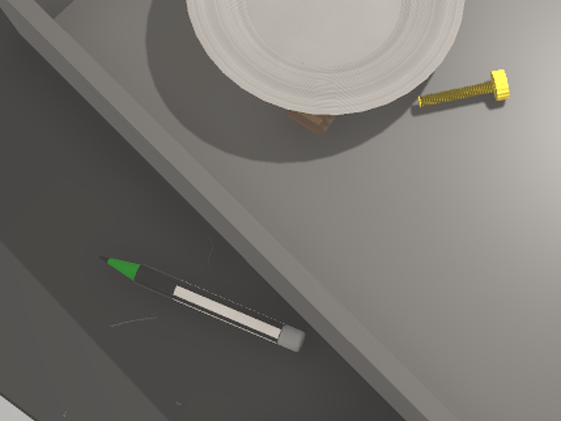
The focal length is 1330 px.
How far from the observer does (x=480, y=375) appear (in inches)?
32.29

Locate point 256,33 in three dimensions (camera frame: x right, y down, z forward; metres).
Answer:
(-0.015, -0.114, 0.852)

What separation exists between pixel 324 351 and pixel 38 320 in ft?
0.61

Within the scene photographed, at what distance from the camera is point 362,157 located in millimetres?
861

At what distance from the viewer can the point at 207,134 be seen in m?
0.88

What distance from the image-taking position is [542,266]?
0.83m

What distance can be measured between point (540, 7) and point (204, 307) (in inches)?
11.65

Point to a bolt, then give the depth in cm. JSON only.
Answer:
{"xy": [492, 86], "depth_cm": 85.3}

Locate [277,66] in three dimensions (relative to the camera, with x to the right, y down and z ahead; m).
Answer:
(-0.002, -0.091, 0.841)

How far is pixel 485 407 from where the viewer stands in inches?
32.10

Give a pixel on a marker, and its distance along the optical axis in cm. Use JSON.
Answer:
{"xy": [211, 303], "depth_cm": 83.6}

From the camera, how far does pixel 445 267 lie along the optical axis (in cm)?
83.9

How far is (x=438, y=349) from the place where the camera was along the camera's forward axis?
82.6cm

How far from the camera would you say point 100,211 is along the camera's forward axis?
87.1cm
